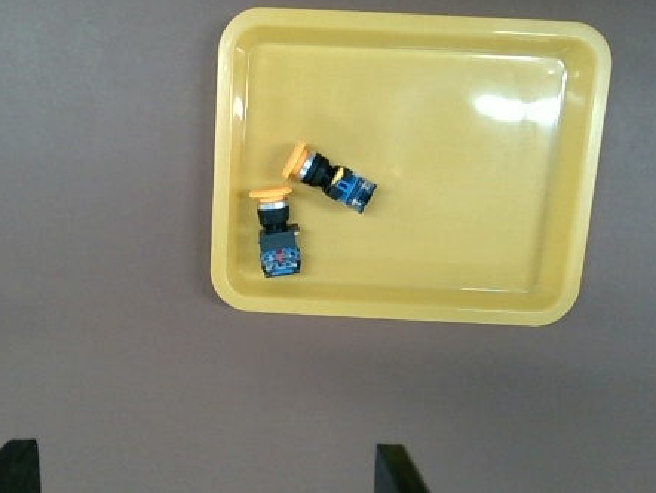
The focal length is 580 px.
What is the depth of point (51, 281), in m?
0.558
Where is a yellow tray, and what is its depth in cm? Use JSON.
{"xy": [469, 115], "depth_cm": 51.8}
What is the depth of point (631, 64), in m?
0.506
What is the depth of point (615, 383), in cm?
55.4
